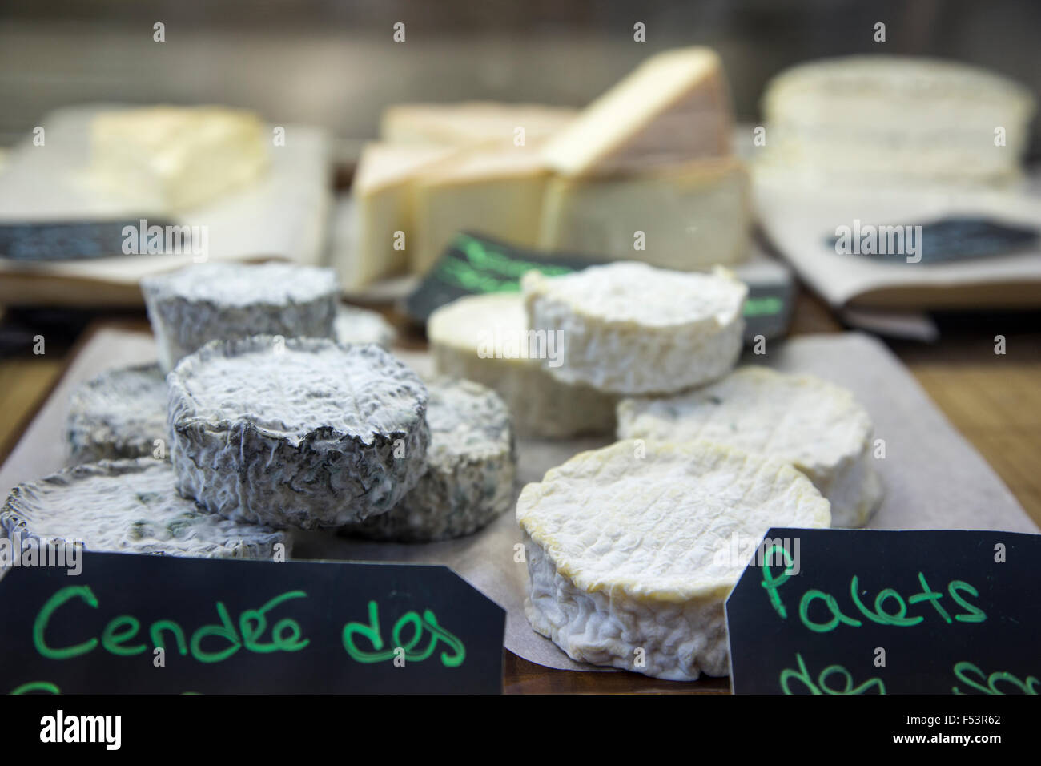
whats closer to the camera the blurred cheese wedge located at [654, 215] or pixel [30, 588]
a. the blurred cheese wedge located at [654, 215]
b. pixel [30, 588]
b

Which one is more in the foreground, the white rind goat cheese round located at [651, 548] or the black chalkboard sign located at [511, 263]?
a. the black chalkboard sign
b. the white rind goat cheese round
b

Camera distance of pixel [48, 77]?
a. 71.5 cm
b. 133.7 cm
a

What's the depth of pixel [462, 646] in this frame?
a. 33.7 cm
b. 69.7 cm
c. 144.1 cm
a

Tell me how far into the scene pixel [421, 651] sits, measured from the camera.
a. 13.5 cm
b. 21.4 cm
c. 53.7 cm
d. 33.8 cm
d

